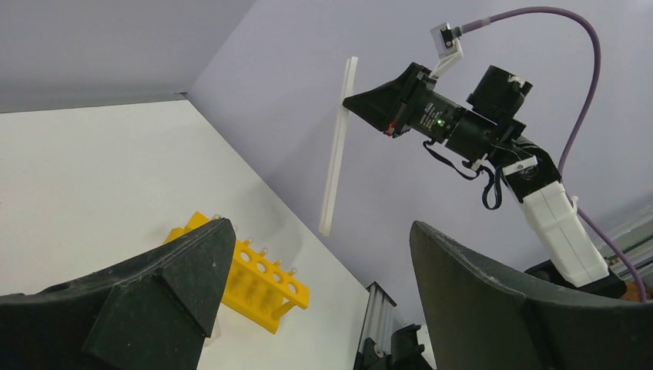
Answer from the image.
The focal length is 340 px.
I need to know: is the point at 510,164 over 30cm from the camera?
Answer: Yes
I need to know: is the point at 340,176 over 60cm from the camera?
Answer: Yes
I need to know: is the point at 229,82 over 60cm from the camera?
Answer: Yes
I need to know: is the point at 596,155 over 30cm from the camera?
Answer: Yes
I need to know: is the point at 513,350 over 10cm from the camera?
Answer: No
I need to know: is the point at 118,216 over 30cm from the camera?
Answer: Yes
